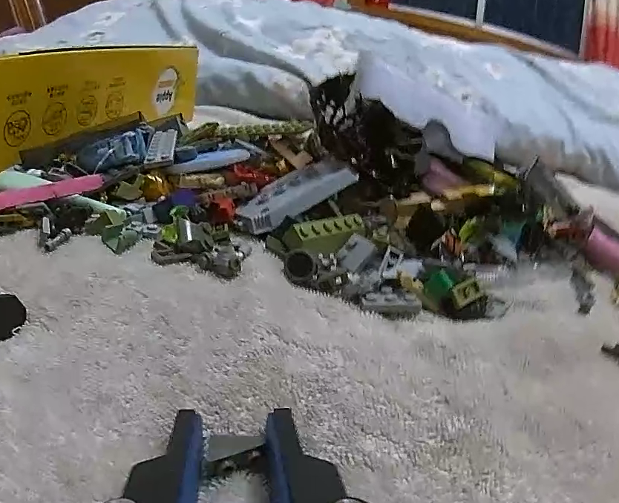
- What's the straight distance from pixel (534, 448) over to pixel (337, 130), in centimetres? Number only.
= 19
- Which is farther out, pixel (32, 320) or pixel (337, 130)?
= pixel (337, 130)
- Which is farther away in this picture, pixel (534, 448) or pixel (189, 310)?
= pixel (189, 310)
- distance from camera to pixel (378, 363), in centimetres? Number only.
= 14
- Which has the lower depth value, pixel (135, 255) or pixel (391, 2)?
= pixel (135, 255)
